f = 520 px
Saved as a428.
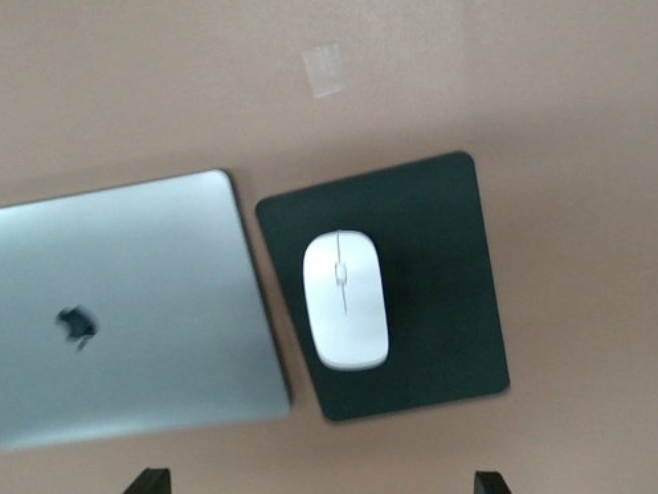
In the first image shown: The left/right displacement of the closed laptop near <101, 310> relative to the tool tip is 8 in to the left.
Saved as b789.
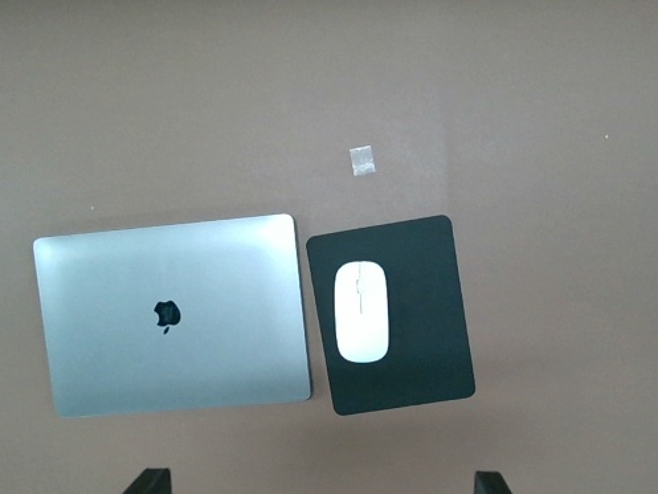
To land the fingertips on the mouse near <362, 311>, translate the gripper 1 in to the right, 0 in up and 16 in forward.
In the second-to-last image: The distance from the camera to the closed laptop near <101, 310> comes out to 16 in.
